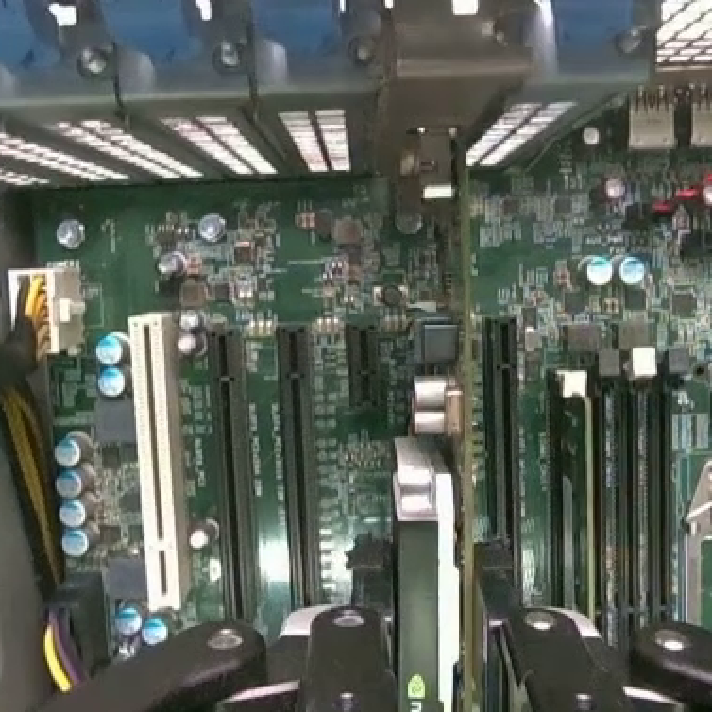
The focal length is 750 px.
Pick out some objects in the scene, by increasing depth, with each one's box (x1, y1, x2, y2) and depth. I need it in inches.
white power connector: [8, 266, 87, 355]; 8.0 in
white PCI slot: [128, 314, 189, 610]; 8.4 in
blue capacitor: [94, 332, 130, 366]; 8.5 in
blue capacitor: [96, 366, 128, 398]; 8.5 in
black RAM slot: [344, 323, 380, 410]; 8.5 in
black RAM slot: [482, 317, 521, 587]; 8.6 in
blue capacitor: [55, 431, 94, 468]; 8.6 in
blue capacitor: [55, 466, 93, 500]; 8.6 in
blue capacitor: [60, 527, 93, 559]; 8.6 in
black RAM slot: [208, 331, 259, 621]; 8.7 in
blue capacitor: [614, 255, 646, 287]; 8.7 in
blue capacitor: [113, 606, 144, 638]; 8.8 in
blue capacitor: [140, 616, 170, 646]; 8.8 in
black RAM slot: [276, 325, 325, 606]; 8.9 in
black RAM slot: [546, 372, 578, 608]; 9.0 in
black RAM slot: [646, 378, 674, 625]; 9.0 in

